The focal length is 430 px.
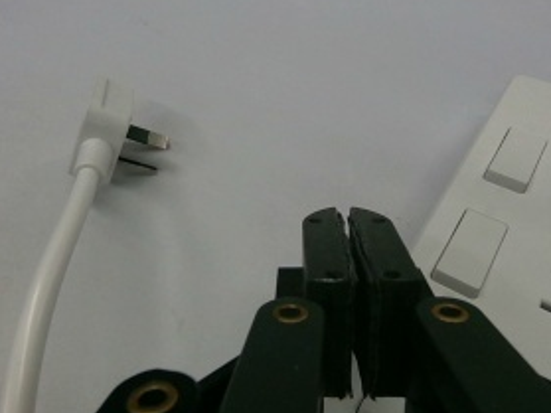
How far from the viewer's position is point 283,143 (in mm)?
195

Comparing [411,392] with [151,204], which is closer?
[411,392]

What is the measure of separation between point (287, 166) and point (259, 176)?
1.3 cm

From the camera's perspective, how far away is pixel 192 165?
193 millimetres

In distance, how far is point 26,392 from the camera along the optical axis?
4.00 inches

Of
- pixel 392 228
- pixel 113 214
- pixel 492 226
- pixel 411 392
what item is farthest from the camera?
pixel 113 214

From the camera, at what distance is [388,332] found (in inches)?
2.91

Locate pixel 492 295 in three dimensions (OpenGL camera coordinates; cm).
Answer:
(6.1, -2.5, -11.5)

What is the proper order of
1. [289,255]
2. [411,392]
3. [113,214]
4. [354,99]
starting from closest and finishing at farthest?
[411,392], [289,255], [113,214], [354,99]

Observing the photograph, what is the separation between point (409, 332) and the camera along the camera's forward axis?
71 mm

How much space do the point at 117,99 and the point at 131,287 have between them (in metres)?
0.073

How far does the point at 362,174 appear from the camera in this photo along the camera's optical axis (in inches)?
7.03

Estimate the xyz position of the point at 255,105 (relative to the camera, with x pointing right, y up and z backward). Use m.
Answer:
(-0.009, 0.049, -0.213)

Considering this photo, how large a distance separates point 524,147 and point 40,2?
31.4cm

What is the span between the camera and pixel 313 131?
0.648 ft

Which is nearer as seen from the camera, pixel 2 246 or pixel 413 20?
pixel 2 246

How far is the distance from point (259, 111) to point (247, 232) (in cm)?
7.0

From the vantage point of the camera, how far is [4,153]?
212mm

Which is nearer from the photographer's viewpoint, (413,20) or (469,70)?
(469,70)

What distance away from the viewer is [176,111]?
216 millimetres

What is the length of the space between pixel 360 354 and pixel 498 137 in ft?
0.359

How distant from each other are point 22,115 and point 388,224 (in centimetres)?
21.0

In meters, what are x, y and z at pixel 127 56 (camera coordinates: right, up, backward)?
(-0.083, 0.085, -0.251)
